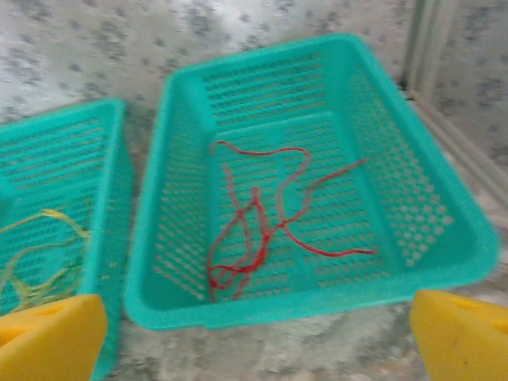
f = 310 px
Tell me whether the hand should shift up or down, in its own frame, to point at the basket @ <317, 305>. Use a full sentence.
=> In the gripper's frame, the vertical direction toward the basket @ <317, 305> is down.
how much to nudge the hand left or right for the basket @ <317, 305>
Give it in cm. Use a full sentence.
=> Measured sideways from the fingers, the position of the basket @ <317, 305> is 3.9 centimeters right.
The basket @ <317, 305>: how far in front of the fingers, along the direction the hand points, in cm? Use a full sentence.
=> The approach depth from the fingertips to the basket @ <317, 305> is about 7.6 centimeters.
